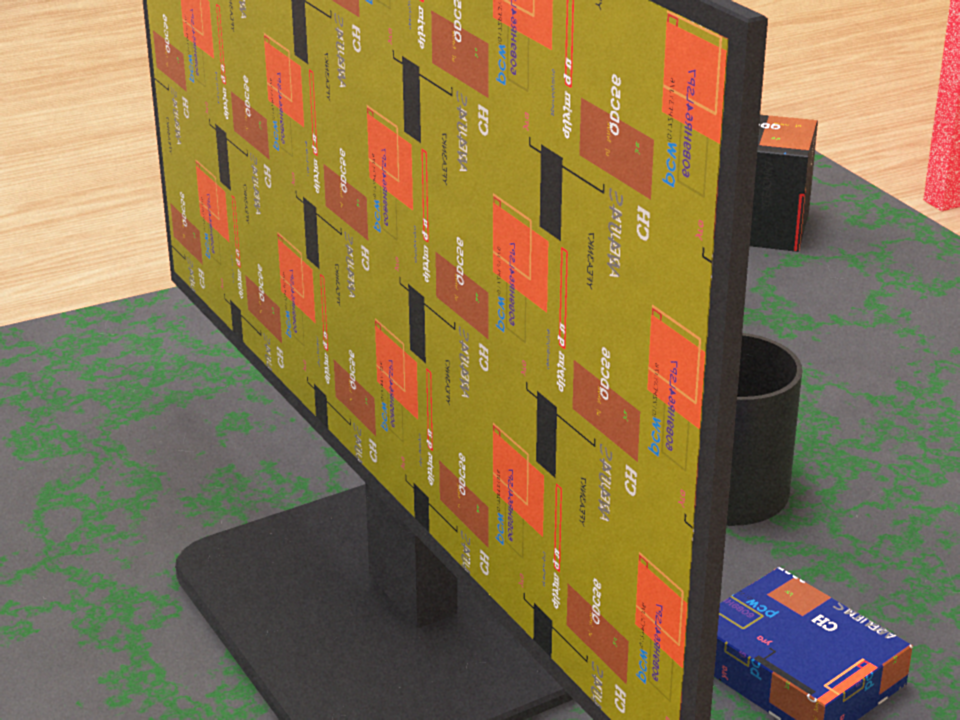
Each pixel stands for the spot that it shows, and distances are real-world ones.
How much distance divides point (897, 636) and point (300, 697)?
30.8cm

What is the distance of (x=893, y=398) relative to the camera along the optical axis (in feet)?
3.822

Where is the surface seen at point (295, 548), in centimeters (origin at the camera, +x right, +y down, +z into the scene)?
(-10.5, 10.7, 100.8)

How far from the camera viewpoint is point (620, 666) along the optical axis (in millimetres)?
735

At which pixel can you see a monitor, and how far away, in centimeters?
(472, 338), 77.3 centimeters

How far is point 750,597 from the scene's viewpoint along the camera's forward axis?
94.0 cm

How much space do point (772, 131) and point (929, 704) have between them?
56.3cm

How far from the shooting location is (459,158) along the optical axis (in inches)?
29.10

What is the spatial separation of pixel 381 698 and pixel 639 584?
0.789 feet

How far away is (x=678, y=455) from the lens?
65.1 cm

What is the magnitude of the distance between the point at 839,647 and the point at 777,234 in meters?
0.505

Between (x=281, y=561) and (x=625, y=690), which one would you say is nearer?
(x=625, y=690)

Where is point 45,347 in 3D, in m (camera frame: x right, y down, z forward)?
(-0.301, -0.009, 1.227)

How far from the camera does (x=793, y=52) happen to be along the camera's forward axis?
3508mm

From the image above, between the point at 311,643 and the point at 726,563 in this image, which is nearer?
the point at 311,643

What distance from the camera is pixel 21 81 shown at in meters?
3.387

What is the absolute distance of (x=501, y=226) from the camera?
72.3 centimetres

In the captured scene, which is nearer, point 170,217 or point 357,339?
point 357,339
